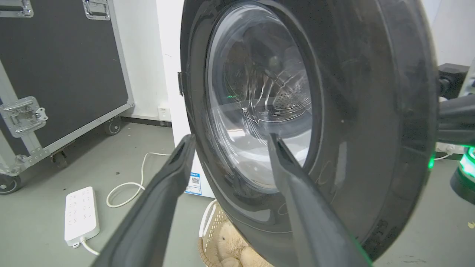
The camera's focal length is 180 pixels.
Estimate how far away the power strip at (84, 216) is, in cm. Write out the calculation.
Physical size ≈ 10.9 cm
Endpoints: (65, 219), (97, 215)
Size in the image = √((97 − 65)² + (219 − 215)²) = 32 px
Depth = focal length × physical size / size in the image = 180 × 10.9 / 32 = 61.3 cm
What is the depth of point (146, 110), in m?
1.238
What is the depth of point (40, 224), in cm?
60.2
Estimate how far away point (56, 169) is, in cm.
86.8
